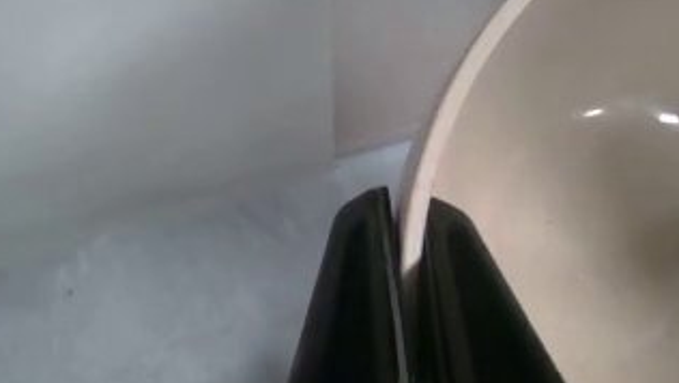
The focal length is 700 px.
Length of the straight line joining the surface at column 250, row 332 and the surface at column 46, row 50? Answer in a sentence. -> The actual distance between the surface at column 250, row 332 and the surface at column 46, row 50 is close to 0.433 m.
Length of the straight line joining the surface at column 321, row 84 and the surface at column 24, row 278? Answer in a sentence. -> The actual distance between the surface at column 321, row 84 and the surface at column 24, row 278 is close to 0.411 m.
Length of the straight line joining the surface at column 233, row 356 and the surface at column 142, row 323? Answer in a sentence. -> The actual distance between the surface at column 233, row 356 and the surface at column 142, row 323 is close to 0.097 m.
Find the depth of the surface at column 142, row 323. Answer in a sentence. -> The surface at column 142, row 323 sits 0.706 m from the camera.
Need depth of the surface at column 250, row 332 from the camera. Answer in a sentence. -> The image puts the surface at column 250, row 332 at a depth of 0.714 m.
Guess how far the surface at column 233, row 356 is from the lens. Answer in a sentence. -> From the viewpoint of this photo, the surface at column 233, row 356 is 0.707 m away.
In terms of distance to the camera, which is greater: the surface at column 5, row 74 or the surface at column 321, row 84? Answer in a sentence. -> As for the surface at column 5, row 74 and the surface at column 321, row 84, the farther away is the surface at column 321, row 84.
